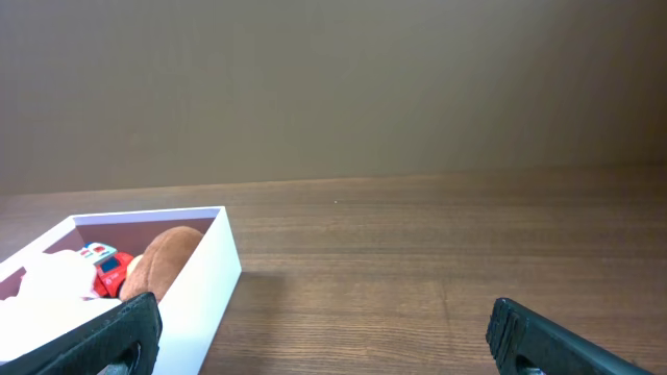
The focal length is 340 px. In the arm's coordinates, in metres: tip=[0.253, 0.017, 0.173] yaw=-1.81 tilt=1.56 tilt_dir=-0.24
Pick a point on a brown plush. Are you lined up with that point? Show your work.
Brown plush: pixel (170, 250)
Spot straight below the gripper: below the picture
Error right in the picture ~ -0.164 m
Error up in the picture ~ 0.192 m
Picture right, in the arm's axes = (cos(yaw), sin(yaw)) = (cos(-1.81), sin(-1.81)) = (-0.237, -0.972)
Picture up, in the arm's axes = (-sin(yaw), cos(yaw)) = (0.972, -0.237)
Move = error right * picture right + error up * picture up = -0.164 * (-0.237, -0.972) + 0.192 * (0.972, -0.237) = (0.225, 0.114) m
Goal = tip + move = (0.253, 0.017) + (0.225, 0.114) = (0.478, 0.131) m
Distance to move = sqrt(0.225**2 + 0.114**2) = 0.252 m
Lined up (within 0.02 m)? 0.252 >= 0.02, so no
